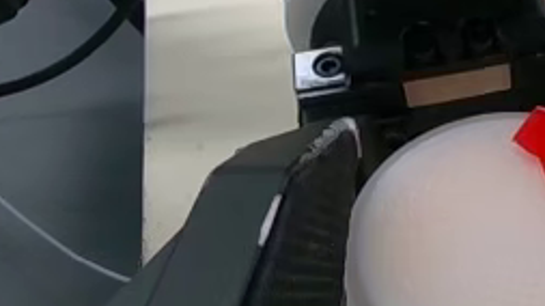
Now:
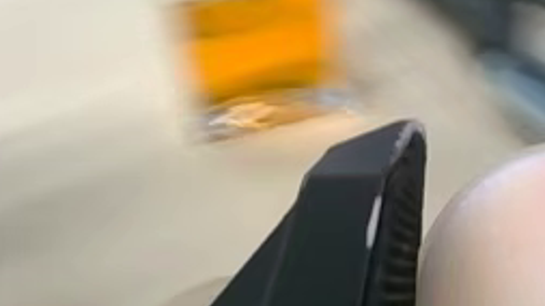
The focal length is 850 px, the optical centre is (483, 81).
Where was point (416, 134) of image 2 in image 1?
on the gripper
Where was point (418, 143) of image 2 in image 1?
on the gripper
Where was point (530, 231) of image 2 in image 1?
moved
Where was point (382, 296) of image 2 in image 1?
on the gripper
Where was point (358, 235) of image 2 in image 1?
on the gripper
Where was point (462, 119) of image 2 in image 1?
out of view
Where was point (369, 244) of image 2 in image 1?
on the gripper
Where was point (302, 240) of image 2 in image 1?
on the gripper
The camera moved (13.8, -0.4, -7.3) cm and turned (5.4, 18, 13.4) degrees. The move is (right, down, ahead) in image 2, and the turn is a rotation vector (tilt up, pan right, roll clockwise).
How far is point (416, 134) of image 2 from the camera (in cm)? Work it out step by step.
Match in image 1: it moves with the camera, so can't triangulate
Depth by eye ~ 9.9 cm
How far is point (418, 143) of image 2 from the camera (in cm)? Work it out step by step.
Match in image 1: it moves with the camera, so can't triangulate
Depth by eye ~ 10.0 cm
